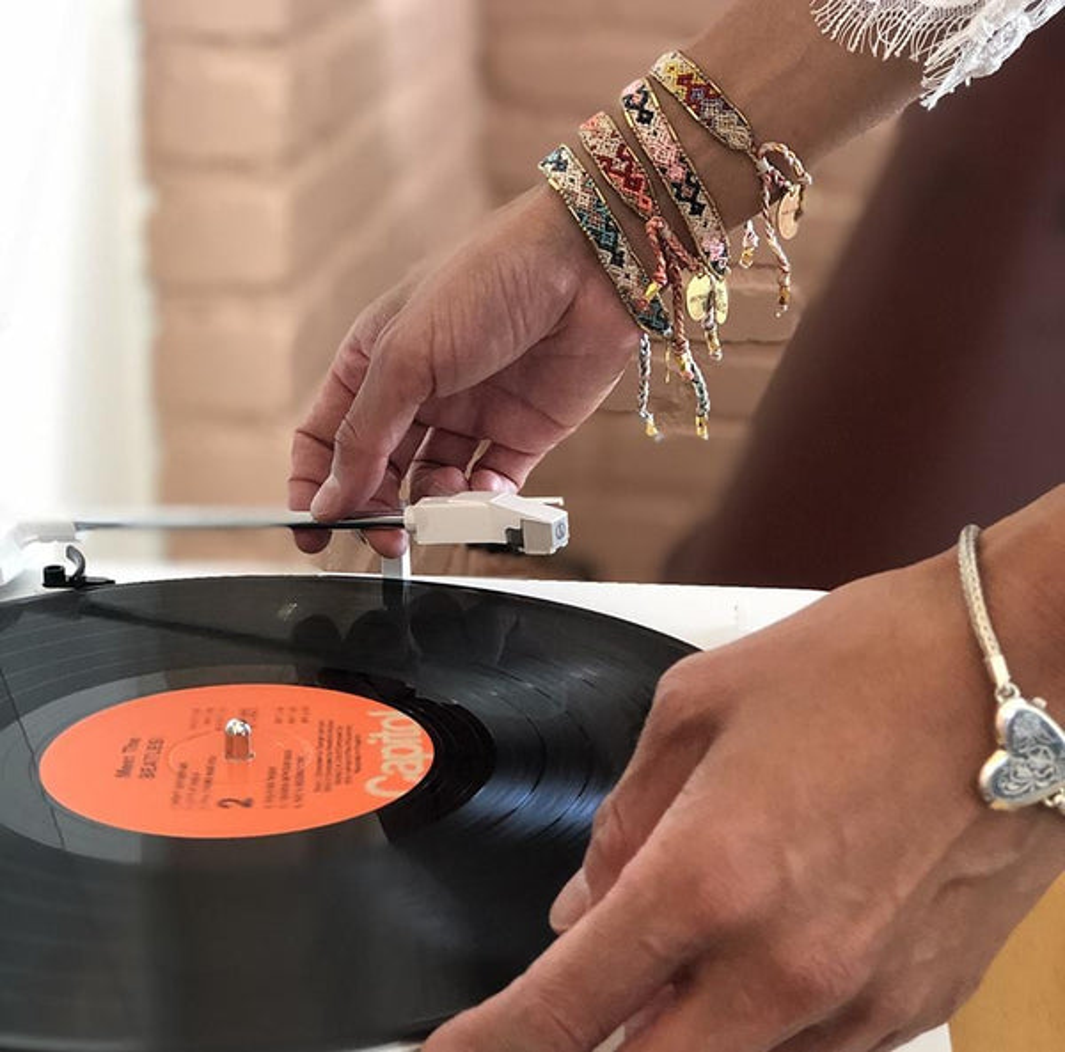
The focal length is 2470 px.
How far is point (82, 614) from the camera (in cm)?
71.3
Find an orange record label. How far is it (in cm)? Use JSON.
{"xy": [219, 786], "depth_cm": 61.6}
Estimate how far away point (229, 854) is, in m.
0.577
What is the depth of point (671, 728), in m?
0.505
